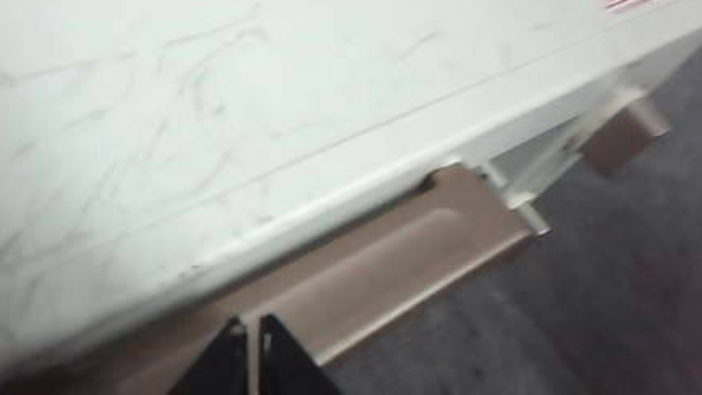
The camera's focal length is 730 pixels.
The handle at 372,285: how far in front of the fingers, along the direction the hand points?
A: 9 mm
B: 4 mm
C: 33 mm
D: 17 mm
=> C: 33 mm
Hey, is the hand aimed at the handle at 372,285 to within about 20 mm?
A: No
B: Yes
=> A: No
